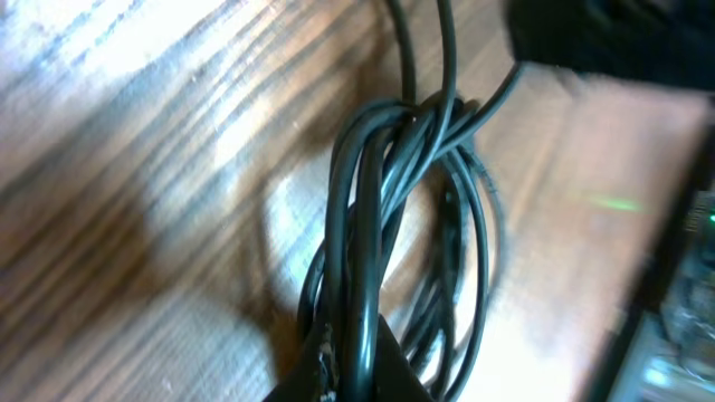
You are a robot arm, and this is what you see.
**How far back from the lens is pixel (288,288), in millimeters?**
123 millimeters.

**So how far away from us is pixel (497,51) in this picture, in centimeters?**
16.4 centimeters.

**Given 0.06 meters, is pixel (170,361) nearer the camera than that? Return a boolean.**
False

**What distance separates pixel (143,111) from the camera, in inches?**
3.6 inches.

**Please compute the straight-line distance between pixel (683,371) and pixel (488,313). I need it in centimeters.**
27.5 centimeters.

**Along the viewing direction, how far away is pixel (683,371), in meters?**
0.325 meters.

